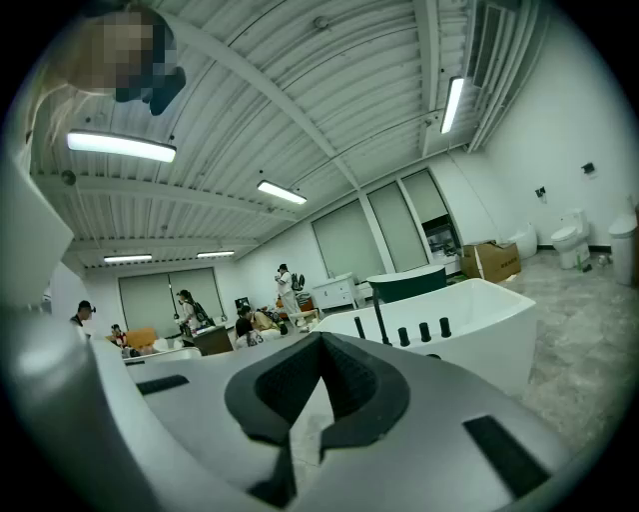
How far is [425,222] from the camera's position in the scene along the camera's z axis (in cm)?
310.1

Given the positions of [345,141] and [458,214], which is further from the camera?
[458,214]

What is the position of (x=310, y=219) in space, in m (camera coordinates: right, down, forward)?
(-0.346, -1.141, 4.382)

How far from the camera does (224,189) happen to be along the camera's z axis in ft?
7.385

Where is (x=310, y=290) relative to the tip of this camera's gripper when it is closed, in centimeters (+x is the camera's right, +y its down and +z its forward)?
(-34.6, 92.7, 439.4)

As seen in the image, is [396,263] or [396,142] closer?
[396,142]

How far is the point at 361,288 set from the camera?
3.755 meters

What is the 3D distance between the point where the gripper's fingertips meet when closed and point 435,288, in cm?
242.2

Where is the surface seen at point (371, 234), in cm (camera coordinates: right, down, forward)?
(126.6, -59.5, 368.2)

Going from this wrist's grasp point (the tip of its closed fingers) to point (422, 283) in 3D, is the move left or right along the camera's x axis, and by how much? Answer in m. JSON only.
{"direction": "right", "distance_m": 1.444}

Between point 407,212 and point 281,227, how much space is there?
3.614 meters

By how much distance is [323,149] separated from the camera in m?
1.982

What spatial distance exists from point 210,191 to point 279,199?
58.27 inches

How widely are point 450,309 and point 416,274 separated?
1302mm

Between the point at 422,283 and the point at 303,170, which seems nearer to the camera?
the point at 422,283

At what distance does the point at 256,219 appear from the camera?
3.788m

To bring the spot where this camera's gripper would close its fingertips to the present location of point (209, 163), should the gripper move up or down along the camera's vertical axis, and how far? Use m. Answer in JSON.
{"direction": "up", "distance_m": 1.369}

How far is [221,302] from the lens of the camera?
4719 millimetres

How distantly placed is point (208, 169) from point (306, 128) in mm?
1488

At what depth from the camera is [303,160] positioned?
2301 mm

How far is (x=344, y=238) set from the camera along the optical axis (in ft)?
13.197

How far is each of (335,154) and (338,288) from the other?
275.2cm

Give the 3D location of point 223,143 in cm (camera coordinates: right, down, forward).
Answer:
(-124.0, -144.3, 143.3)

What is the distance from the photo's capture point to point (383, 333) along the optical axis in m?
0.677

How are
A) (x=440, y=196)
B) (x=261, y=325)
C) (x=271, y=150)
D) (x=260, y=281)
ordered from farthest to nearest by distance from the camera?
(x=260, y=281), (x=440, y=196), (x=261, y=325), (x=271, y=150)

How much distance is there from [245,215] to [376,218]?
3.219 m

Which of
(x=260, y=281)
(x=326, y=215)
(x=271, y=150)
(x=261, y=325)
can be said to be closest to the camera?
(x=271, y=150)
